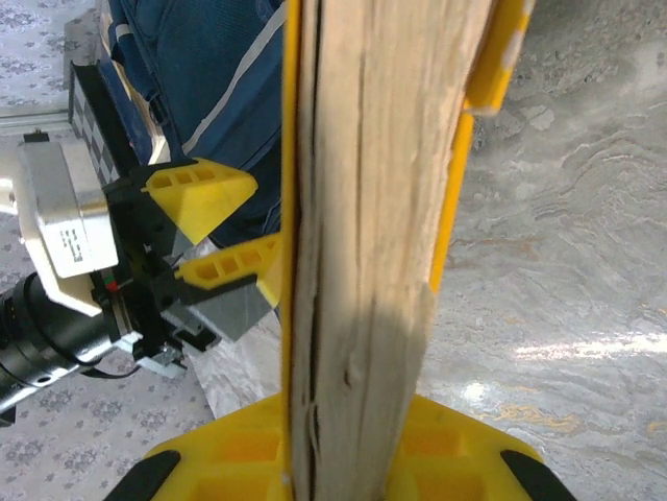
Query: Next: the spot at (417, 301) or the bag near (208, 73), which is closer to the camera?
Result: the spot at (417, 301)
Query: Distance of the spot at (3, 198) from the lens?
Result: roughly 15.4 cm
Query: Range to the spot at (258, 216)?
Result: roughly 31.9 cm
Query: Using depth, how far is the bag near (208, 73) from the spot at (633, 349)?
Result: roughly 32.8 cm
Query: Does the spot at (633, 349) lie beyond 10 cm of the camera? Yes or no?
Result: yes
